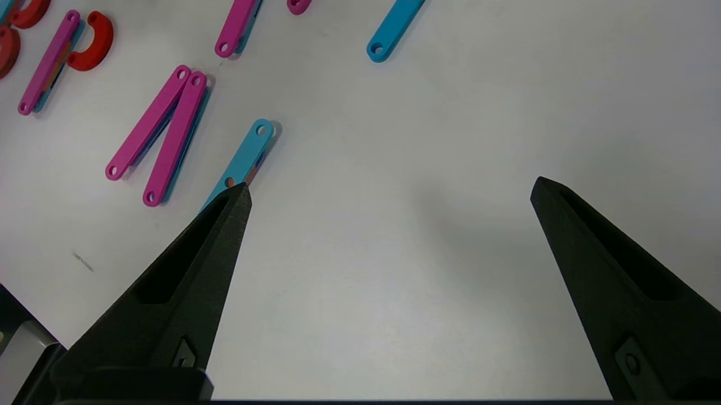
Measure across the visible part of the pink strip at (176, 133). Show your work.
Real span ≈ 12.8 cm
Edges: (150, 206), (200, 72)
Apparent span = √((200 − 150)² + (206 − 72)²) = 143 px
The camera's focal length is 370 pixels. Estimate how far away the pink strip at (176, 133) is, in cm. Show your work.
Depth = focal length × real span ÷ apparent span = 370 × 12.8 ÷ 143 = 33.1 cm
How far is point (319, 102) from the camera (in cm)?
30.2
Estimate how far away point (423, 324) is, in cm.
24.6
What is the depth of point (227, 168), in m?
0.303
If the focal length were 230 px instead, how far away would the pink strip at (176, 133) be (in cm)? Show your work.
Depth = focal length × real span ÷ apparent span = 230 × 12.8 ÷ 143 = 20.6 cm
